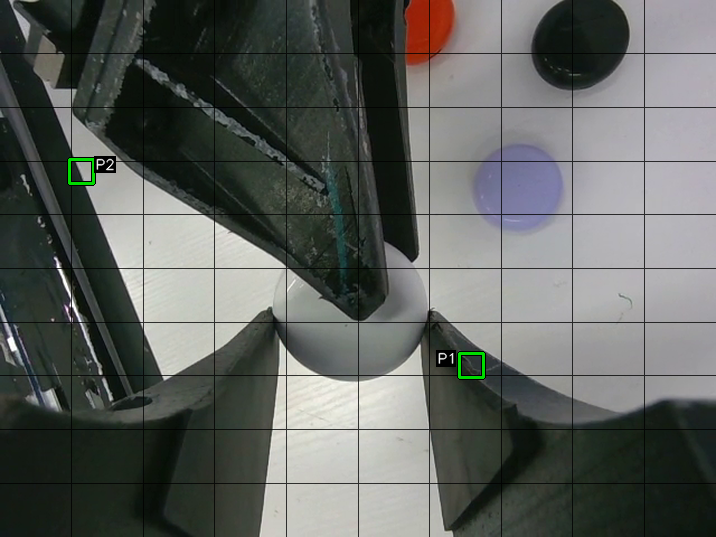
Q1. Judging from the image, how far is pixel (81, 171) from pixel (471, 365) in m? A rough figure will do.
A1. About 0.34 meters.

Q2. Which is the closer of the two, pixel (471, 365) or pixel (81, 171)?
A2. Pixel (471, 365).

